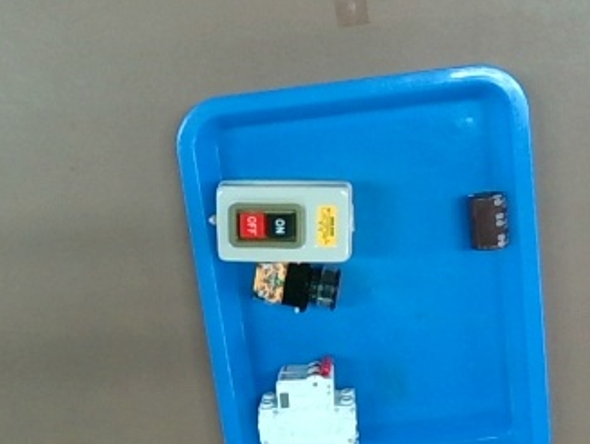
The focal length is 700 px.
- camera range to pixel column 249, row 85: 55 cm.
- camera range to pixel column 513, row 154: 52 cm.
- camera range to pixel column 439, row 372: 57 cm.
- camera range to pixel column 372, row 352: 57 cm.
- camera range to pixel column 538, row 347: 53 cm.
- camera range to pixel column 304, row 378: 55 cm.
